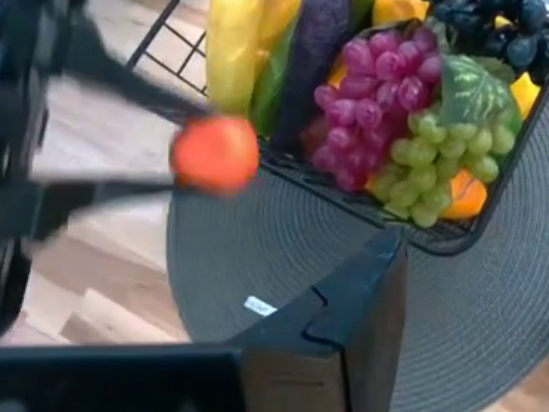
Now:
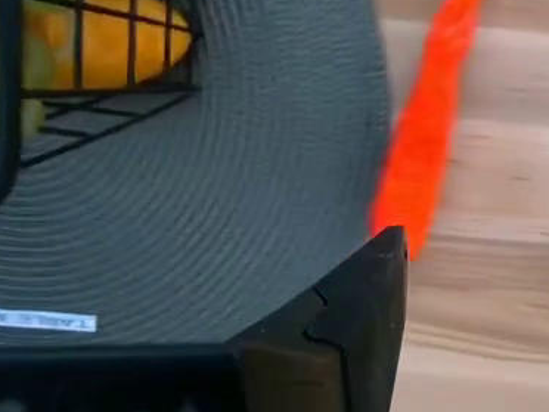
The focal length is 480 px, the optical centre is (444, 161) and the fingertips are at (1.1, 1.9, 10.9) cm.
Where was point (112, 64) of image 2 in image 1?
[463, 204]
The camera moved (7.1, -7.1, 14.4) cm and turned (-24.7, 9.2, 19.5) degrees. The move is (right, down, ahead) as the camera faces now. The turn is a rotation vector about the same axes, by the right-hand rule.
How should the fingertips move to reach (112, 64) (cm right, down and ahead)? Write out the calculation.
In image 1: (463, 204)
Lens distortion: small
Corrected for the turn = (463, 204) rotated by (24.7, -9.2, -19.5) degrees = (362, -2)
Shift in x = 362 - 112 = 250 px
Pixels from centre = 362 - 444 = -82 px
Depth = (focal length * move right - pixels from centre * move ahead) / shift = (480 * 7.1 - (-82) * 14.4) / 250 = (3408 - (-1180.8)) / 250 = 4588.8 / 250 = 18.4 cm
Right of the camera ~ -12.9 cm
Down from the camera ~ -3.8 cm
Offset = (right, down, depth) - fingertips = (-12.9, -3.8, 18.4) - (1.1, 1.9, 10.9) = (-14.0, -5.7, 7.5) cm
Between the fingers? no
